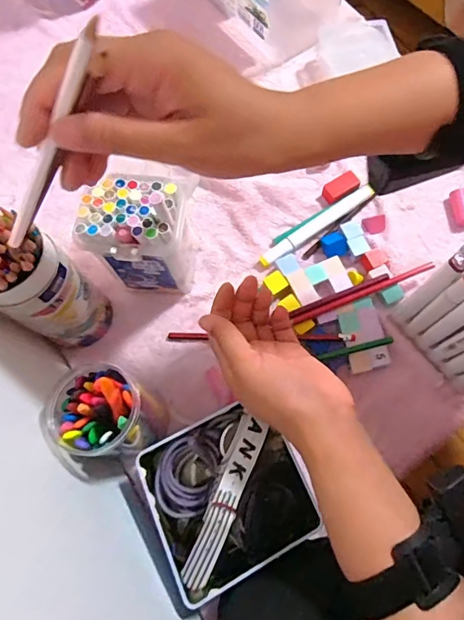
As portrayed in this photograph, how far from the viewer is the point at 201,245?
1.661ft

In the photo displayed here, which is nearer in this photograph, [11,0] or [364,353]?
[364,353]

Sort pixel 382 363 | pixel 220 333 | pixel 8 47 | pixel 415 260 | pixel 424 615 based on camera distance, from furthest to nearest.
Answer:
pixel 8 47
pixel 415 260
pixel 382 363
pixel 220 333
pixel 424 615

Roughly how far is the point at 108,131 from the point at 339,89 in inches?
5.07

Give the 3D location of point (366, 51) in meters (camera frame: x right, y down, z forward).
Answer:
(0.173, -0.333, 0.538)

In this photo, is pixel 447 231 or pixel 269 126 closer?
pixel 269 126

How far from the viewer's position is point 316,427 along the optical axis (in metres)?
0.314

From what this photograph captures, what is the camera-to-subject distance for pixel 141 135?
21.8 centimetres

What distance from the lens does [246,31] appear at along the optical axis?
0.567 meters

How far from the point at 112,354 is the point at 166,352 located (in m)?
0.052

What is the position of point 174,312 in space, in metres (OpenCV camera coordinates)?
(-0.057, 0.001, 0.486)

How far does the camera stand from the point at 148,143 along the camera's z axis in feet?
0.719

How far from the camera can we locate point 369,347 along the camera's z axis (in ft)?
1.424

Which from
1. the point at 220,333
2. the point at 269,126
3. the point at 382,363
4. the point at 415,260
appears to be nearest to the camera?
the point at 269,126

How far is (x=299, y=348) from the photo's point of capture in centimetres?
39.0

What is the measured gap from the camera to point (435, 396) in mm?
437

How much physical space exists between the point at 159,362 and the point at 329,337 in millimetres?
169

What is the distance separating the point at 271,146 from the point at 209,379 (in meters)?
0.266

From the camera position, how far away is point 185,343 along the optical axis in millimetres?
475

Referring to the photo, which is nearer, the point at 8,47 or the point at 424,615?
the point at 424,615

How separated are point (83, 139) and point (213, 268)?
284mm

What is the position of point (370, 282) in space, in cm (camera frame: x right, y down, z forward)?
(14.4, -2.9, 45.6)

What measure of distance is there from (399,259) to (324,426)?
246 mm
